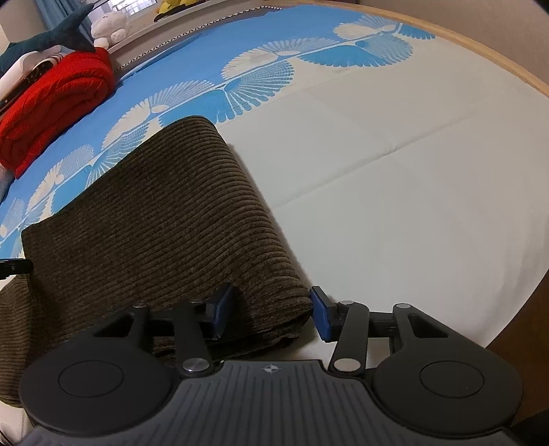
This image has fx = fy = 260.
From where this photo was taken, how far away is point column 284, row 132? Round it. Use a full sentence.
From where the picture was taken, point column 284, row 132 is about 12 inches away.

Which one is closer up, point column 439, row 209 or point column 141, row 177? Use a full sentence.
Depth-wise, of point column 439, row 209 and point column 141, row 177, the nearer is point column 439, row 209.

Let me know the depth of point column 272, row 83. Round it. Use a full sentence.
In camera coordinates, point column 272, row 83 has a depth of 15 inches.

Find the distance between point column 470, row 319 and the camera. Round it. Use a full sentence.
Measured from the camera, point column 470, row 319 is 6 inches away.

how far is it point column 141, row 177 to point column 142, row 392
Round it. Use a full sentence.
The estimated distance from point column 142, row 392 to point column 141, row 177 is 10 inches.

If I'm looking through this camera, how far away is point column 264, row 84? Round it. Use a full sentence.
From where the picture was taken, point column 264, row 84 is about 15 inches away.

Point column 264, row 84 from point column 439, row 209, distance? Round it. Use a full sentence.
In the real scene, point column 264, row 84 and point column 439, row 209 are separated by 14 inches, point to point.

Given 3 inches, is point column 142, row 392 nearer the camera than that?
yes

